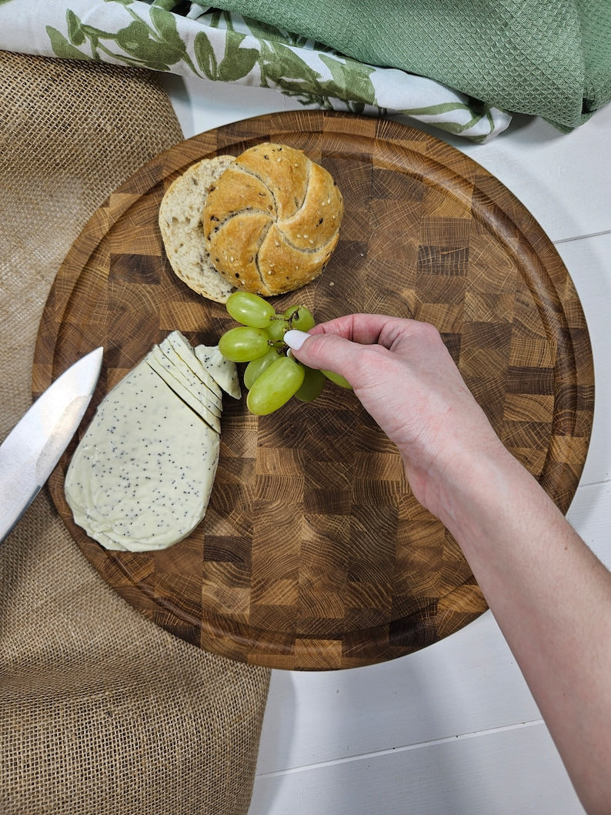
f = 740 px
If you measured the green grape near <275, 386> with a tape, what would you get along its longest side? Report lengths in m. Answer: It's about 0.040 m long.
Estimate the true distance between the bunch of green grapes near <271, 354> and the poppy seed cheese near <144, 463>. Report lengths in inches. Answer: I get 4.6 in.
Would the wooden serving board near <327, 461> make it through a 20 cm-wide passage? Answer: nope
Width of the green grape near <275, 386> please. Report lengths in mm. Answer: It's about 22 mm across.
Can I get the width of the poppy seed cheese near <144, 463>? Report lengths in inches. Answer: I'd say 3.6 in.
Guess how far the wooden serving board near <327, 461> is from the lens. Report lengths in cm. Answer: Approximately 50.7 cm.
